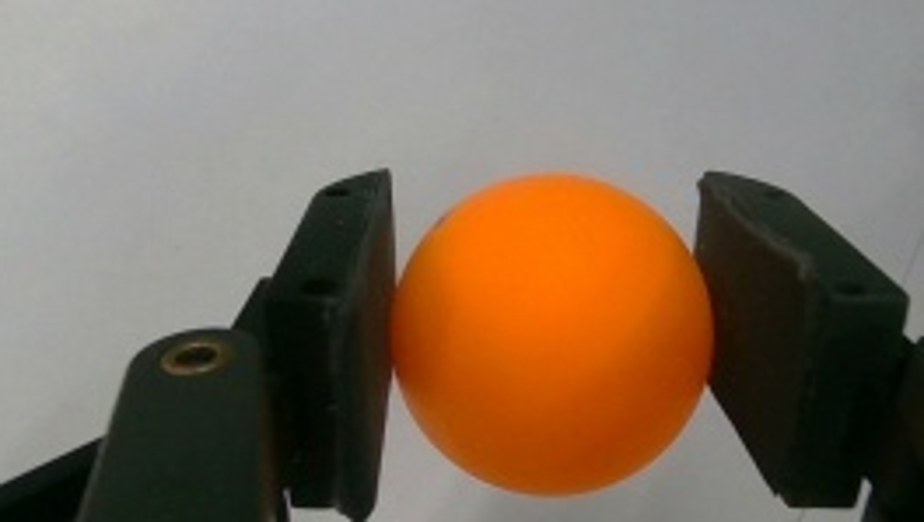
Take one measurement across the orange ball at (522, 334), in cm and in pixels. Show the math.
Real size ≈ 4.3 cm
Endpoints: (393, 334), (712, 334)
Size in pixels = 712 - 393 = 319 px
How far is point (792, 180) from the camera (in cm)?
21.8
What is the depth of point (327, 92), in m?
0.219
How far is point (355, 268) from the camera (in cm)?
8.9
